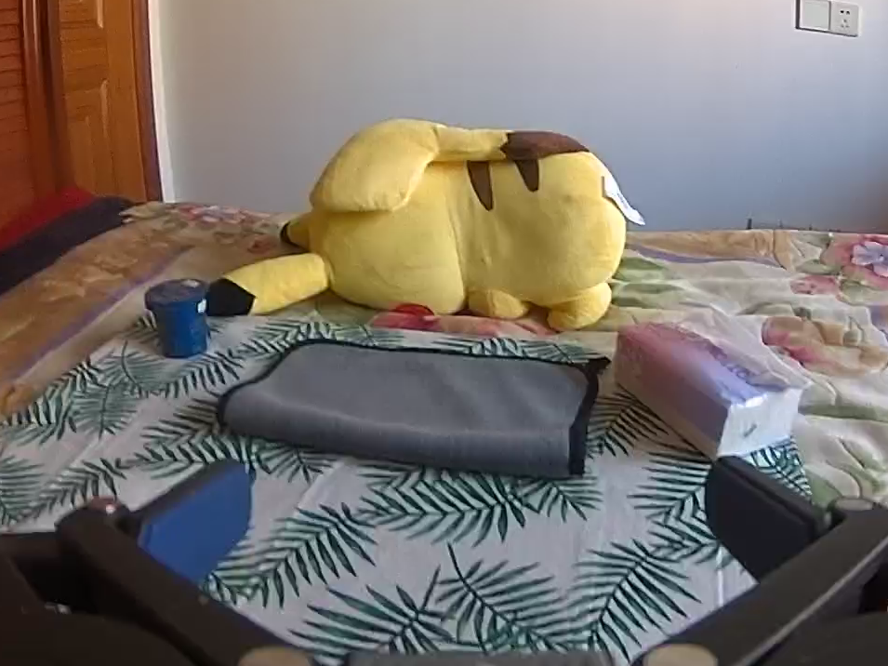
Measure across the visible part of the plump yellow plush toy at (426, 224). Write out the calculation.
Actual size ≈ 22.1 cm
Opposite edges: (423, 304), (430, 122)
Apparent size = √((430 − 423)² + (304 − 122)²) = 182 px
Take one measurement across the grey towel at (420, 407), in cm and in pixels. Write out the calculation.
Actual size ≈ 30.0 cm
Opposite edges: (224, 395), (588, 419)
Apparent size = √((588 − 224)² + (419 − 395)²) = 365 px
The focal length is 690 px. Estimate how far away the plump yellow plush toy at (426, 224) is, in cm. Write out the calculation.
Distance = focal length × actual size ÷ apparent size = 690 × 22.1 ÷ 182 = 83.8 cm
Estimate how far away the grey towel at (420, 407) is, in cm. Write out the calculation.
Distance = focal length × actual size ÷ apparent size = 690 × 30.0 ÷ 365 = 56.7 cm
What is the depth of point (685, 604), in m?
0.38
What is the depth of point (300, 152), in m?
1.96
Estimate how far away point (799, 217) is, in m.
1.71
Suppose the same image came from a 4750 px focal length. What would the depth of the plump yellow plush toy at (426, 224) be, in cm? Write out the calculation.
Distance = focal length × actual size ÷ apparent size = 4750 × 22.1 ÷ 182 = 576.8 cm
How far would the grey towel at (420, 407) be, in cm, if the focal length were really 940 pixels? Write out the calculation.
Distance = focal length × actual size ÷ apparent size = 940 × 30.0 ÷ 365 = 77.3 cm
